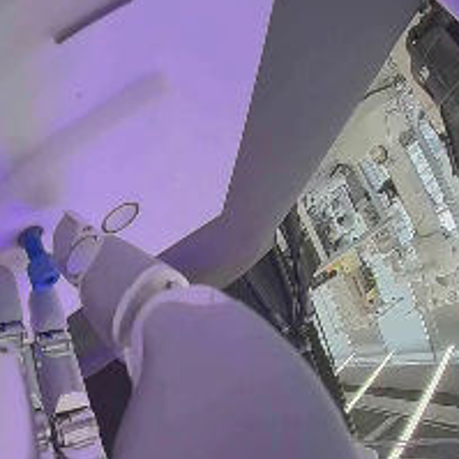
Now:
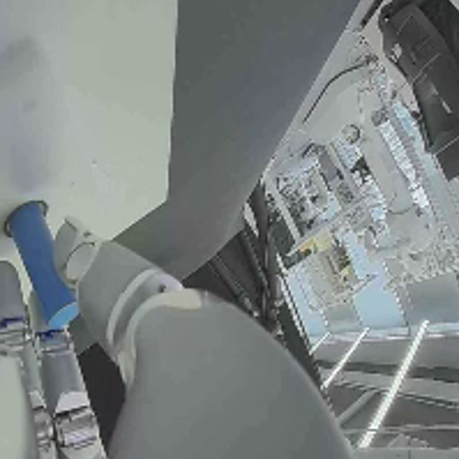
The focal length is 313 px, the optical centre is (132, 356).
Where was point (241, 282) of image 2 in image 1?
[272, 298]
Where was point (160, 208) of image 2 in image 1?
[213, 221]
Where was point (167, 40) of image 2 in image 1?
[244, 78]
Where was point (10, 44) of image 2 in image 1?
[138, 71]
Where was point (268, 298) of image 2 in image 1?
[298, 314]
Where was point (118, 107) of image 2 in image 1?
[200, 130]
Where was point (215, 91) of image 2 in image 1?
[272, 120]
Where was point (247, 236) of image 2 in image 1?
[278, 255]
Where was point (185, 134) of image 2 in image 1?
[244, 156]
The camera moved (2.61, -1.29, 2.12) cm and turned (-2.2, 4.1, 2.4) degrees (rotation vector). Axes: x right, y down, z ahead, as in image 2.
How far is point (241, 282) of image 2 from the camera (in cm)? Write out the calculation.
Match in image 1: (272, 298)
Lens distortion: too large to triangulate
Depth by eye ≈ 67.1 cm
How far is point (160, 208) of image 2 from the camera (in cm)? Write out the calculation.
Match in image 1: (213, 221)
Lens distortion: too large to triangulate
Depth by eye ≈ 24.4 cm
